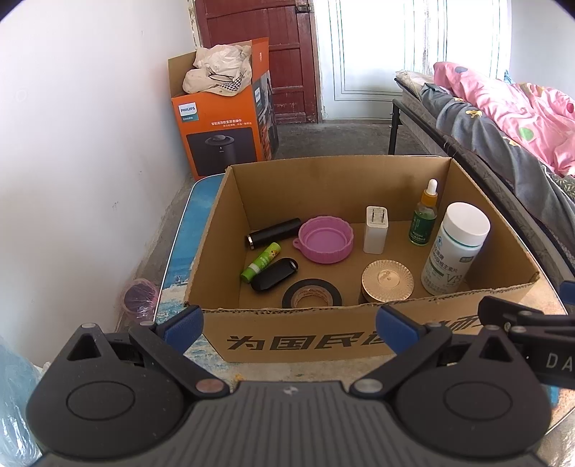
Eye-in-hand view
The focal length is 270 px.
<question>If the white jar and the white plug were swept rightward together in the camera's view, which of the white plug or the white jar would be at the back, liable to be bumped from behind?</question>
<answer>The white plug</answer>
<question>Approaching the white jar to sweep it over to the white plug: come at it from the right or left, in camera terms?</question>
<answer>Right</answer>
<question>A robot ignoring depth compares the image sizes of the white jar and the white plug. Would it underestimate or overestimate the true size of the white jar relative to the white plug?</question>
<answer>Overestimate</answer>
